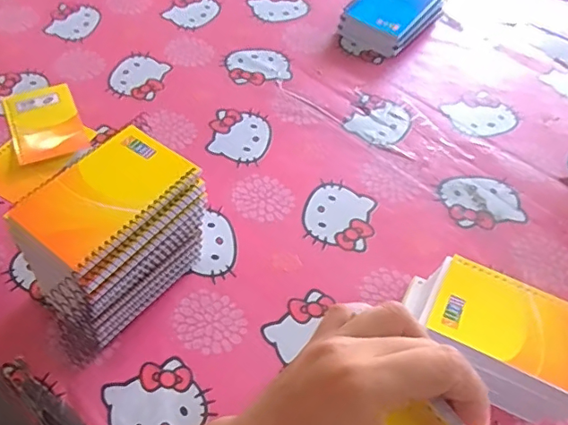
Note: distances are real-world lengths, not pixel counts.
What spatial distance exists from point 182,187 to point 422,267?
253mm

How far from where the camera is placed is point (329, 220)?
0.541m

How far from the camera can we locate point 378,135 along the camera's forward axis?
63.4 cm

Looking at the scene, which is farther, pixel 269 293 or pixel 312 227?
pixel 312 227

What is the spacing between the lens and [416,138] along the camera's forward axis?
635 mm

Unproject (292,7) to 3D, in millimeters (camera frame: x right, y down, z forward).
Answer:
(6, -287, 784)

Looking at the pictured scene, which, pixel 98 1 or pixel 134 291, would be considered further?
pixel 98 1

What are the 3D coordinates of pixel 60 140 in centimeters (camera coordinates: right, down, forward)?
(-25.5, -8.1, 56.7)

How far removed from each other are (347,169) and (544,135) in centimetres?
24.3

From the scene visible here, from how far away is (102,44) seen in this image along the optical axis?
2.299 feet

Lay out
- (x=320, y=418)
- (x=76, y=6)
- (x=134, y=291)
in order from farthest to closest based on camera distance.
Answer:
1. (x=76, y=6)
2. (x=134, y=291)
3. (x=320, y=418)

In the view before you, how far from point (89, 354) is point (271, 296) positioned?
17.2 centimetres

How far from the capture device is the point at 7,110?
59.4 cm

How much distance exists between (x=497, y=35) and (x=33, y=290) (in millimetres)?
686

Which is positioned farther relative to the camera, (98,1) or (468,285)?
(98,1)

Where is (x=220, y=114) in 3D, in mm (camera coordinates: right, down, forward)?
(-79, -114, 626)

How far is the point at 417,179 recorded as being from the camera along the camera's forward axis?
593 millimetres

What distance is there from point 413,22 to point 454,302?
0.444 m

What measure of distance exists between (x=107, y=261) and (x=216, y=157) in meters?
0.253

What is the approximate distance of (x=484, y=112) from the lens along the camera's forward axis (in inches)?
26.59

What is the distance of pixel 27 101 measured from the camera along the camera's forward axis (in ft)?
1.990

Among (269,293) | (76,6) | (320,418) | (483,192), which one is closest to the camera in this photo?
(320,418)

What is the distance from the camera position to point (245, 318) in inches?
18.03
